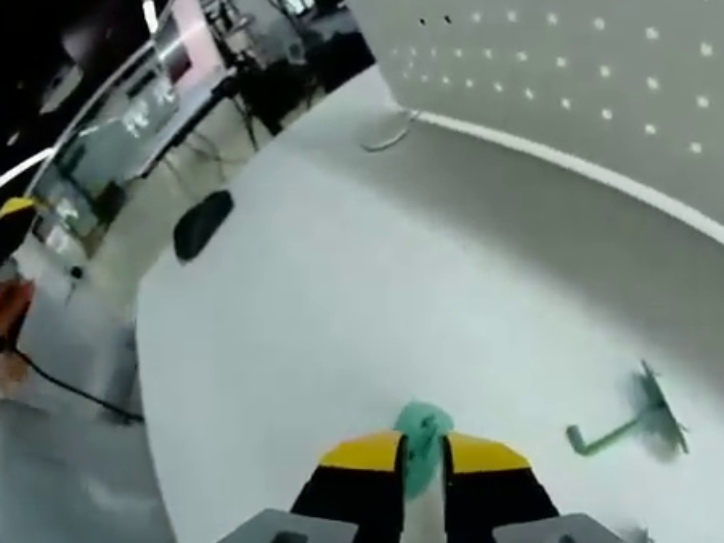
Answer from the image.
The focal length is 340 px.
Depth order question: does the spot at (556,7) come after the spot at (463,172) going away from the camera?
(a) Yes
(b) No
(b) No
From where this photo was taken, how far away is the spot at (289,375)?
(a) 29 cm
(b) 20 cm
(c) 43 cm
(b) 20 cm
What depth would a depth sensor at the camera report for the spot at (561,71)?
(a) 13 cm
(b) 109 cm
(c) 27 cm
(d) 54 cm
(a) 13 cm
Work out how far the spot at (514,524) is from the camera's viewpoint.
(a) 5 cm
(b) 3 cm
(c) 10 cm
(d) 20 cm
(a) 5 cm
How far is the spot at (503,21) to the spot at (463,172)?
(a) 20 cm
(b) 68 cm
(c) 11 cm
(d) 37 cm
(c) 11 cm
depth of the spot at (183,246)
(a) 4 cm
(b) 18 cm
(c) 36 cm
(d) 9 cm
(c) 36 cm
